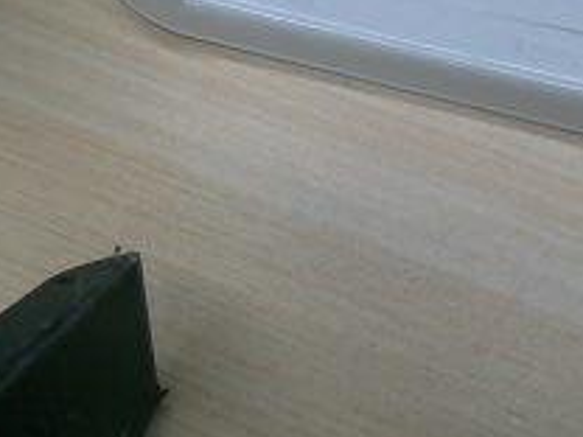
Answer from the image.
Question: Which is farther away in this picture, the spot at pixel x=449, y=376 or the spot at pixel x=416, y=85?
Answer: spot at pixel x=416, y=85

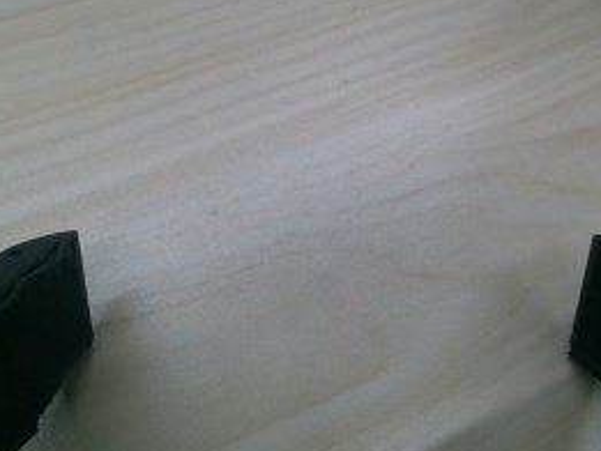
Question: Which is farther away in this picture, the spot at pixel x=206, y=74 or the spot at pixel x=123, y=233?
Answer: spot at pixel x=206, y=74

